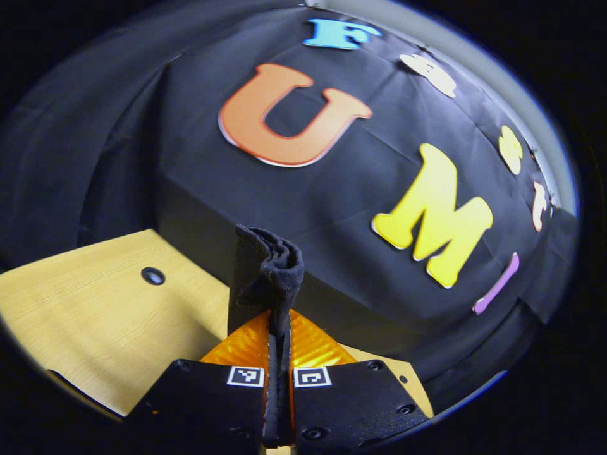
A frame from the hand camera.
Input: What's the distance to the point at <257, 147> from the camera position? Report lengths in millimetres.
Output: 366 mm.
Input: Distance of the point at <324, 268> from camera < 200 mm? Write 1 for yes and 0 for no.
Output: 0
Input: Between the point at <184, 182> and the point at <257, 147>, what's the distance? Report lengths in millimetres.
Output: 178 mm.
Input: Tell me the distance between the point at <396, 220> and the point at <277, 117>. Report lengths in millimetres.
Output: 351 mm.
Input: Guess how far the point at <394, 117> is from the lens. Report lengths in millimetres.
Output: 370 mm.
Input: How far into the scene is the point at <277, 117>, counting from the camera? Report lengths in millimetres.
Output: 358 mm.
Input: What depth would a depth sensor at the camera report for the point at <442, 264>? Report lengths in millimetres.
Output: 429 mm.
